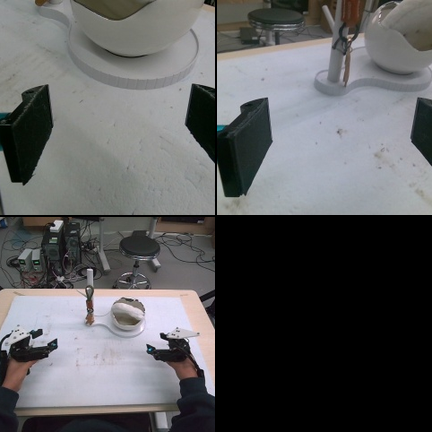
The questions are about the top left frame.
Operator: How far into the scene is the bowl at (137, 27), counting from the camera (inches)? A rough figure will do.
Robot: 6 inches
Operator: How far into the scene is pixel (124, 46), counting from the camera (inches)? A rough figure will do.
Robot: 7 inches
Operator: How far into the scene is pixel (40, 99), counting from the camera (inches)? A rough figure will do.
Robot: 4 inches
